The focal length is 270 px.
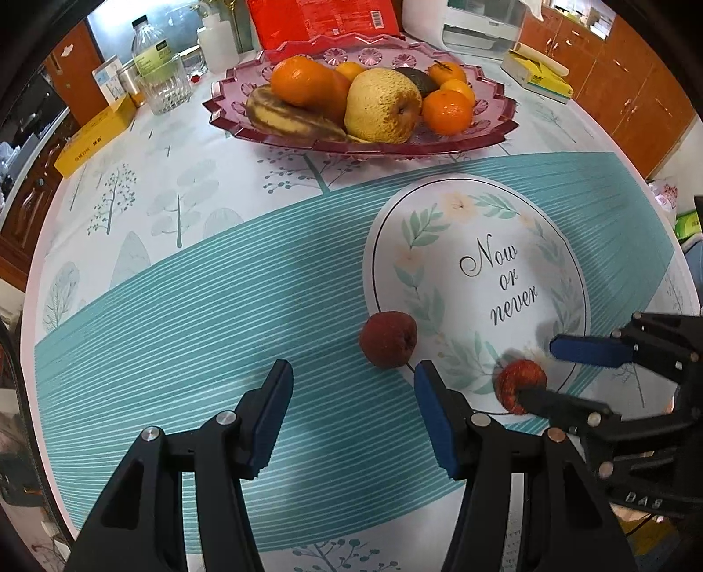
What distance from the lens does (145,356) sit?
0.155m

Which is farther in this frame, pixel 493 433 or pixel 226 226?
pixel 226 226

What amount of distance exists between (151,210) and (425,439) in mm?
298

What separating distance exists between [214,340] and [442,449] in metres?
0.149

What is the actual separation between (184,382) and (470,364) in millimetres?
188

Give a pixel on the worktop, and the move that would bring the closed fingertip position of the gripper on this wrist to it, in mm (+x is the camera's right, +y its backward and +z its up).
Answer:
(185,247), offset (-132, -55, 76)

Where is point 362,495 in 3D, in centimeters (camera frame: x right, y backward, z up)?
(0.8, -12.9, -11.6)

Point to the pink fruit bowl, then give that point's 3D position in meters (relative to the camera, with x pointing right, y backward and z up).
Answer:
(492,128), at (0.104, -0.148, 0.124)

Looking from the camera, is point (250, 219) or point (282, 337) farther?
point (250, 219)

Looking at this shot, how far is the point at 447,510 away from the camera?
0.403 feet

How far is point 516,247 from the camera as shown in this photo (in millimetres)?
186

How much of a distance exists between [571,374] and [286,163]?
295 mm

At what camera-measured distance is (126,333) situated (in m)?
0.160

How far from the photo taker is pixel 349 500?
0.128m

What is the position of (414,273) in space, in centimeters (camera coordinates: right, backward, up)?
(4.4, -17.7, 1.7)

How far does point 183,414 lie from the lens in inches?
5.63

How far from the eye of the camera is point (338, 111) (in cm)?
17.3

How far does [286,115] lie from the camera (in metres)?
0.146

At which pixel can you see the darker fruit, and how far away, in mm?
(388, 339), 134 mm
